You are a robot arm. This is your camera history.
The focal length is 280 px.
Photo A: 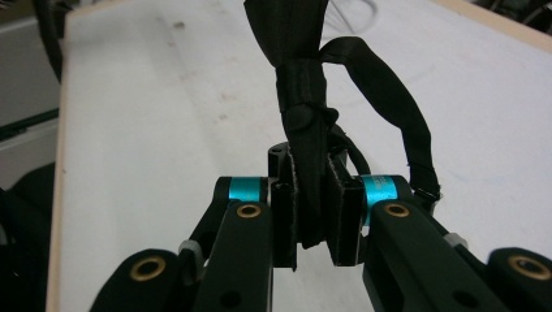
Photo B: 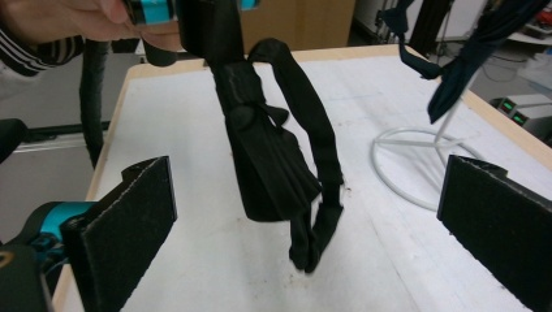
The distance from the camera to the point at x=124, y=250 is 62 mm.
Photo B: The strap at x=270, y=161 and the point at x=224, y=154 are 243 mm apart.
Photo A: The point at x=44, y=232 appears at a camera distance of 372 mm.
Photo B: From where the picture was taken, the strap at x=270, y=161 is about 104 mm away.
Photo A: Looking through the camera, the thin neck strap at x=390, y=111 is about 94 mm away.
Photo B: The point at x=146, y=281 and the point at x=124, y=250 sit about 197 mm from each other.
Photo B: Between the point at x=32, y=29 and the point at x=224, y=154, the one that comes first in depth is the point at x=32, y=29.
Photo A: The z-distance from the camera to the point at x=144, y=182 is 253 mm.
